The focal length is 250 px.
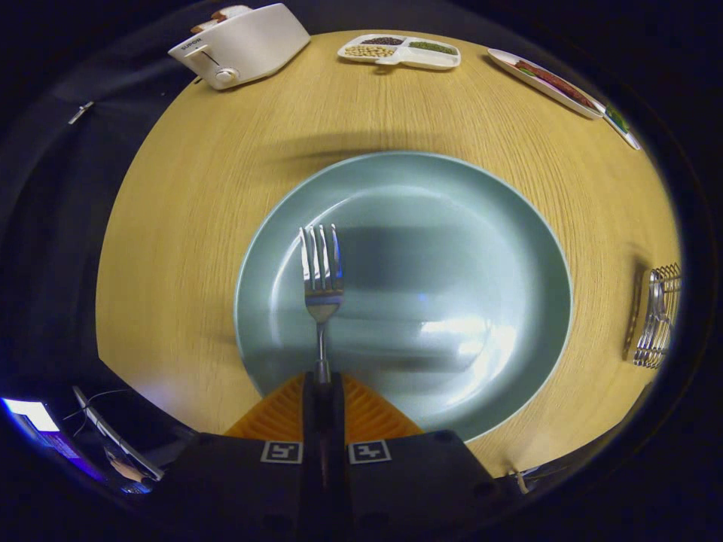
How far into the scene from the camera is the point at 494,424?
10.3 centimetres

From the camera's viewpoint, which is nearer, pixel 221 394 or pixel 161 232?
pixel 221 394

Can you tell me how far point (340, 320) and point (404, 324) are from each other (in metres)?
0.04

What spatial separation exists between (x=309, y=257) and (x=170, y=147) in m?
0.32

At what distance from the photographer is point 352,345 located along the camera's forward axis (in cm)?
14.5

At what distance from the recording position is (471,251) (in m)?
0.14

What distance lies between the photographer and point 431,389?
13.3 cm

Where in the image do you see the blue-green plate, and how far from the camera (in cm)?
[440, 226], 14.8 cm

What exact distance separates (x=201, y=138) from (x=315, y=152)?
18.0 cm

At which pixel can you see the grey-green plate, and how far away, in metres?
(500,248), 0.139 metres

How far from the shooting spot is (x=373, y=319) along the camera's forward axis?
14.6cm

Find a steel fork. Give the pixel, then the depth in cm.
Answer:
(321, 278), 15.0 cm

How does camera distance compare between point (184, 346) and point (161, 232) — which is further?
point (161, 232)

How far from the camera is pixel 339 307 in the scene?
0.481ft

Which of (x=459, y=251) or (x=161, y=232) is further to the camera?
(x=161, y=232)

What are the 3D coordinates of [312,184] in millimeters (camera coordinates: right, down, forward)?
(-28, -61, 140)

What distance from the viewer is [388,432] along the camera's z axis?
2.84 inches

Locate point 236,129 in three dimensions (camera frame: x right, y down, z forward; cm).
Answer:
(-13.3, -18.9, 20.8)

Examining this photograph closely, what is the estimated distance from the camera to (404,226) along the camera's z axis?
151mm

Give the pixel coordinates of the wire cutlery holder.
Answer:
(656, 316)
